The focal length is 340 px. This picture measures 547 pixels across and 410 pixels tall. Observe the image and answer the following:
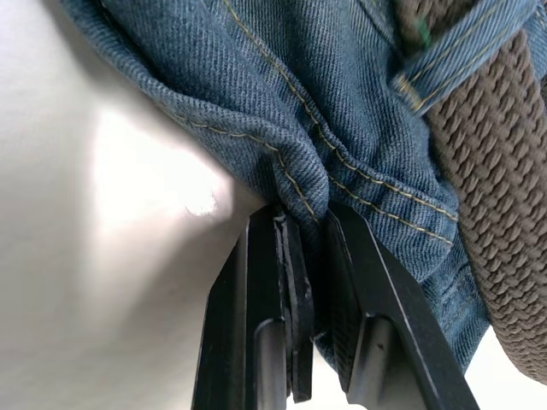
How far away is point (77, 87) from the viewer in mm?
73

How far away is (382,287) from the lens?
6.2 centimetres

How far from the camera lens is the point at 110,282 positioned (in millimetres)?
82

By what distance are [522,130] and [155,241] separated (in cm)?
10.5

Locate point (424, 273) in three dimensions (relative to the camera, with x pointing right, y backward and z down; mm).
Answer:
(45, -97, 22)

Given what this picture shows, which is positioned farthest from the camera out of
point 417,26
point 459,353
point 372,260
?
point 459,353

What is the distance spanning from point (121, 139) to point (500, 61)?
10.0 cm

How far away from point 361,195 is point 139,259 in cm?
6.1

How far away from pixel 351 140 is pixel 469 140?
0.119 ft

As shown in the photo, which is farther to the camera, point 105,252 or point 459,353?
point 459,353

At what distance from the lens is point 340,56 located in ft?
0.282

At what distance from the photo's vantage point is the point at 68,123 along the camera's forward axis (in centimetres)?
7.4

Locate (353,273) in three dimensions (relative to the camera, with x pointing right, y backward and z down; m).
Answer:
(0.016, -0.064, 0.014)

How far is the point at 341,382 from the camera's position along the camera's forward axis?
0.231 feet

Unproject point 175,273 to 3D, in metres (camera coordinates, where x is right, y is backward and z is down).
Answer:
(-0.026, -0.089, 0.020)

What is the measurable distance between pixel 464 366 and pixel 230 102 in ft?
0.409

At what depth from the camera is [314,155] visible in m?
0.079

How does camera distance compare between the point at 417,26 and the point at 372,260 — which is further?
the point at 417,26

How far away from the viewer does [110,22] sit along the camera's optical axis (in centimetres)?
6.7

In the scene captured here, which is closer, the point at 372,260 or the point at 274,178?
the point at 372,260

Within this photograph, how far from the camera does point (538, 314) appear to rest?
11.1 centimetres

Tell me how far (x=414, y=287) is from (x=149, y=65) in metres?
0.072

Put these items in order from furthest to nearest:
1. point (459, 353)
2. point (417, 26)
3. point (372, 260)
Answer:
point (459, 353) > point (417, 26) > point (372, 260)
